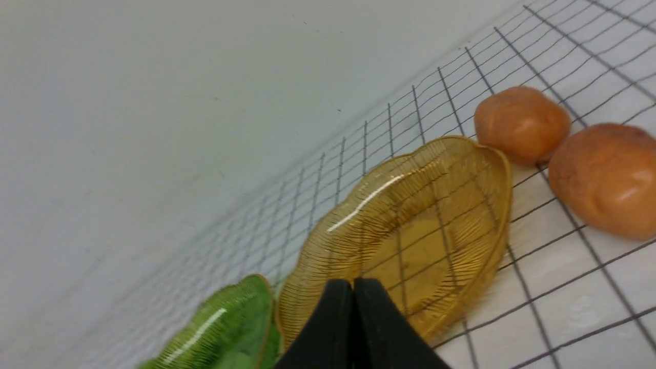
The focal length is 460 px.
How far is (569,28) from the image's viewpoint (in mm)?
529

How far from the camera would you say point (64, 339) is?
1.234 metres

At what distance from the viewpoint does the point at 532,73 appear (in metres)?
0.514

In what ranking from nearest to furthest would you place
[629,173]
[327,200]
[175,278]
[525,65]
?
[629,173] < [525,65] < [327,200] < [175,278]

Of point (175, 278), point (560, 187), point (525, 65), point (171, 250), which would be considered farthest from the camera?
point (171, 250)

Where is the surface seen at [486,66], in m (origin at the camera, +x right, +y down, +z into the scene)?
(0.195, -0.165, 0.610)

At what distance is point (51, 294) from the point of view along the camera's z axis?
3.782 feet

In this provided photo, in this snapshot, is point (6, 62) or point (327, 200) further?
point (6, 62)

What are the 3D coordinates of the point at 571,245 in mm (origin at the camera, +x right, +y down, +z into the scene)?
(159, 35, 317)

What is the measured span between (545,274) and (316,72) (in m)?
0.560

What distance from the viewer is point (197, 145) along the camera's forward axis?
2.883ft

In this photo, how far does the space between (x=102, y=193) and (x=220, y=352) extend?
0.550 m

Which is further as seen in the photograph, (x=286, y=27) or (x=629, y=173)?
(x=286, y=27)

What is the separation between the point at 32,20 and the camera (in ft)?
2.527

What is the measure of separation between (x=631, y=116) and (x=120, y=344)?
913mm

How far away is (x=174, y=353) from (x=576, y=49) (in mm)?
587

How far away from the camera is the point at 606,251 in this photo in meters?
0.296

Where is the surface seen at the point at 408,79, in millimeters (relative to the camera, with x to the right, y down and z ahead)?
(117, -188, 773)

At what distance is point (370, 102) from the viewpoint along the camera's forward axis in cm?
80.3

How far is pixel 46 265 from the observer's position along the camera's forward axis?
1095mm

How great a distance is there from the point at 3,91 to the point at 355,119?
25.38 inches

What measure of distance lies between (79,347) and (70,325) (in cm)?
12.3
